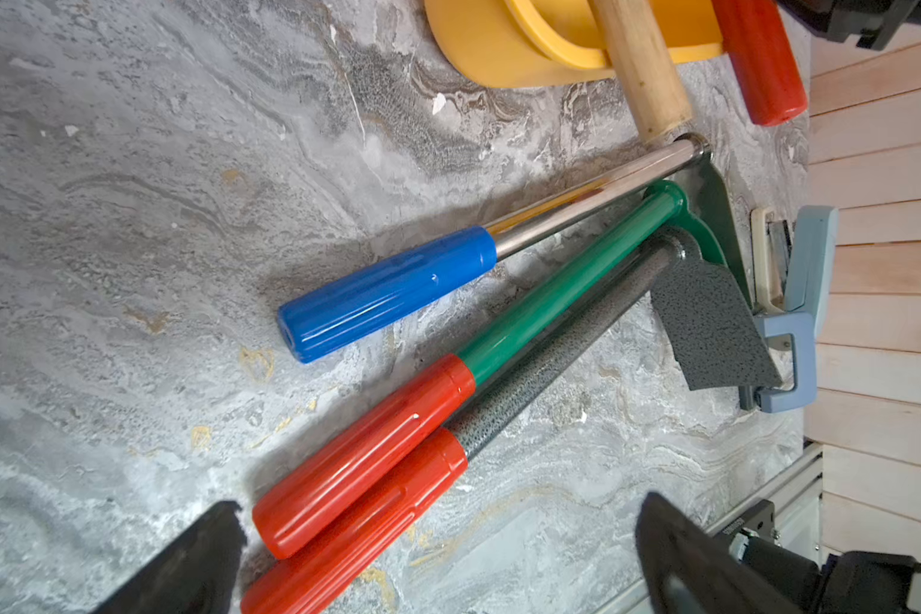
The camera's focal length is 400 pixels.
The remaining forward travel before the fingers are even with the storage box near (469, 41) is 15.6 centimetres.
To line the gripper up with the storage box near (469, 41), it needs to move 1.6 centimetres right.
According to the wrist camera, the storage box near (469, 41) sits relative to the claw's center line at 9.8 centimetres up.
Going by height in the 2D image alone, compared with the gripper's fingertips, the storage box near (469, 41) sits higher.
